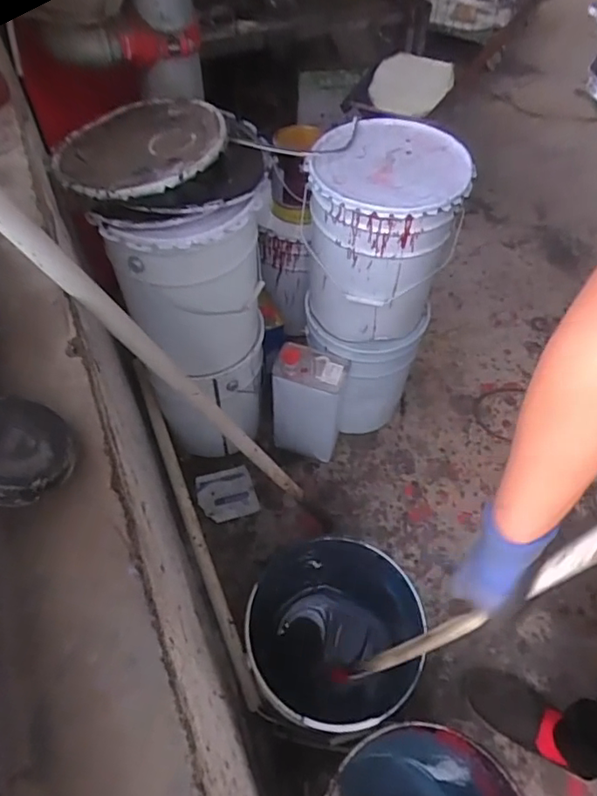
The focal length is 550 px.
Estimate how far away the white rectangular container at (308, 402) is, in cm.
137.5
